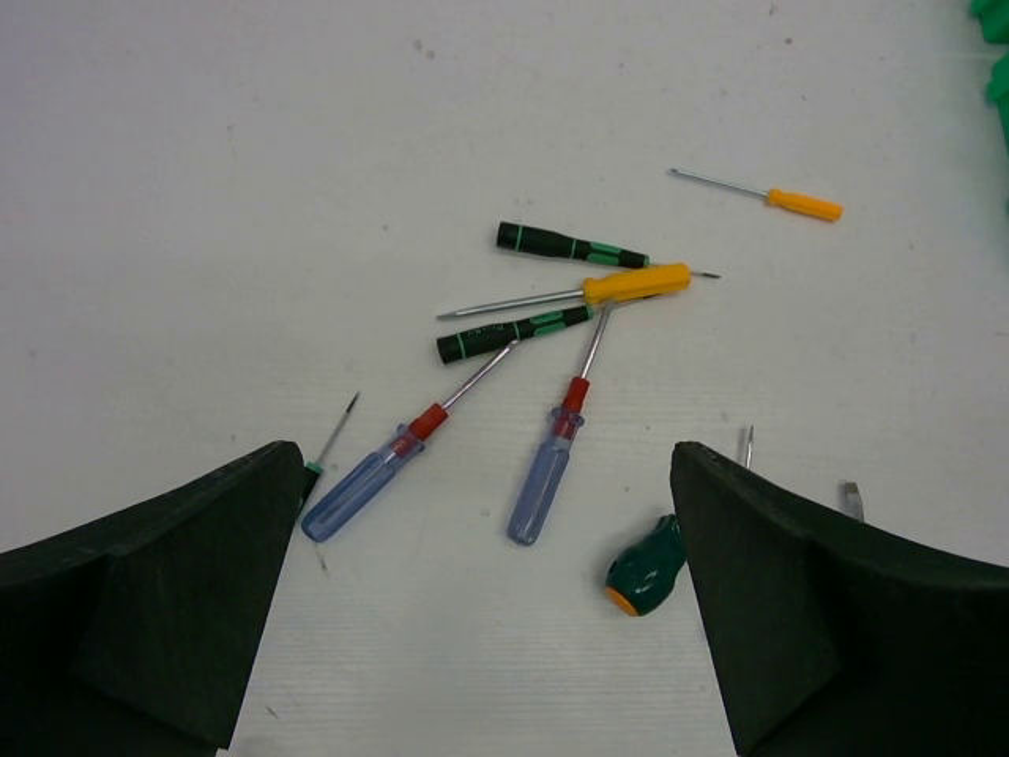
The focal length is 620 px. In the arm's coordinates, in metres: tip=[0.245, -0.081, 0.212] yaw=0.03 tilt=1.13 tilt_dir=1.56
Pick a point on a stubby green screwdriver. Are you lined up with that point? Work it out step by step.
Stubby green screwdriver: pixel (647, 565)
Spot straight below the gripper: (472, 503)
Error right in the picture ~ 0.095 m
Error up in the picture ~ -0.035 m
Picture right, in the arm's axes = (cos(yaw), sin(yaw)) = (cos(0.03), sin(0.03)) = (1.000, 0.030)
Picture up, in the arm's axes = (-sin(yaw), cos(yaw)) = (-0.030, 1.000)
Move = error right * picture right + error up * picture up = 0.095 * (1.000, 0.030) + (-0.035) * (-0.030, 1.000) = (0.096, -0.032) m
Target = tip + move = (0.245, -0.081) + (0.096, -0.032) = (0.341, -0.113) m
Length of the move = sqrt(0.096**2 + (-0.032)**2) = 0.101 m
Lined up (within 0.02 m)? 0.101 >= 0.02, so no
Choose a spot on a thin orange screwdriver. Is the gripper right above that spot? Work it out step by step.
Thin orange screwdriver: pixel (804, 204)
Spot straight below the gripper: (472, 503)
Error right in the picture ~ 0.220 m
Error up in the picture ~ 0.194 m
Picture right, in the arm's axes = (cos(yaw), sin(yaw)) = (cos(0.03), sin(0.03)) = (1.000, 0.030)
Picture up, in the arm's axes = (-sin(yaw), cos(yaw)) = (-0.030, 1.000)
Move = error right * picture right + error up * picture up = 0.220 * (1.000, 0.030) + 0.194 * (-0.030, 1.000) = (0.214, 0.201) m
Target = tip + move = (0.245, -0.081) + (0.214, 0.201) = (0.459, 0.120) m
Length of the move = sqrt(0.214**2 + 0.201**2) = 0.294 m
Lined up (within 0.02 m)? 0.294 >= 0.02, so no
